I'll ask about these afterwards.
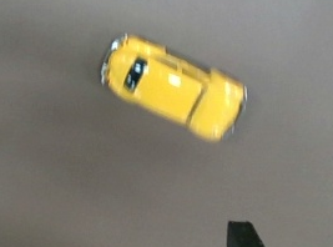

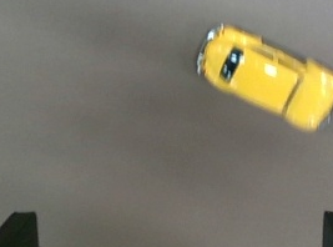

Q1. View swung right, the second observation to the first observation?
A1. Yes

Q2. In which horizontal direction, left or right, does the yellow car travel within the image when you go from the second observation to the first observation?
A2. Left

